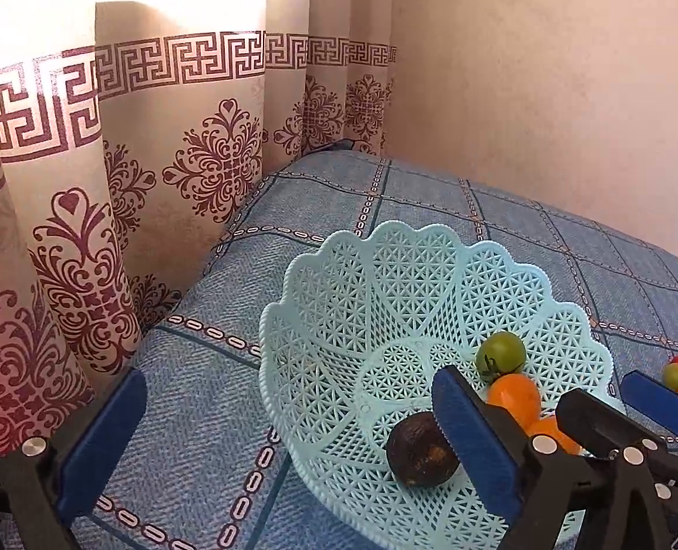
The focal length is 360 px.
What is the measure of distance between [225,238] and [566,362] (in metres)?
0.31

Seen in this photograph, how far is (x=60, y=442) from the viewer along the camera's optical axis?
0.06 m

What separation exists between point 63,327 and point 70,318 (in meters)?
0.01

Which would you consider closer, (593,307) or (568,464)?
(568,464)

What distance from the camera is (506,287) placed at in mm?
247

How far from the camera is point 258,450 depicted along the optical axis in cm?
16.8

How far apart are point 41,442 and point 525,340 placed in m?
0.27

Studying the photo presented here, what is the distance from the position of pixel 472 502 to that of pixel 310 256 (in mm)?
166

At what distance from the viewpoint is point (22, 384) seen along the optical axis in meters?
0.11

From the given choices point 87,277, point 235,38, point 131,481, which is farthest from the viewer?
point 235,38

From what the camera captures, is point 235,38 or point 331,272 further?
point 235,38

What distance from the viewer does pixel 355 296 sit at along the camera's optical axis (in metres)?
0.24

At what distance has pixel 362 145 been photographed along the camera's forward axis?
0.76m

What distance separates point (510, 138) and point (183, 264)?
1031mm

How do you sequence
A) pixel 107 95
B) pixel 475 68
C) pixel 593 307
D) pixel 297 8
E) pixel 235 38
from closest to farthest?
pixel 107 95
pixel 235 38
pixel 593 307
pixel 297 8
pixel 475 68

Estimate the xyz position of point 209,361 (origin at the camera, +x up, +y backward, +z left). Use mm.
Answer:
(-53, -204, 77)

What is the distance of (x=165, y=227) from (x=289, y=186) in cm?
14.5

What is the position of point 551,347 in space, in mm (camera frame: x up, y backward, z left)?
(-50, -218, -150)

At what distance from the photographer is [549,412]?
0.19 metres

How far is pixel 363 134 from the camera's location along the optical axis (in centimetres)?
74.4

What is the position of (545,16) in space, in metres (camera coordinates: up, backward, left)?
(0.752, -0.738, -0.657)

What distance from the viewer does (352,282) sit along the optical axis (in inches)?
9.31

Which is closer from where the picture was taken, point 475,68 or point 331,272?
point 331,272
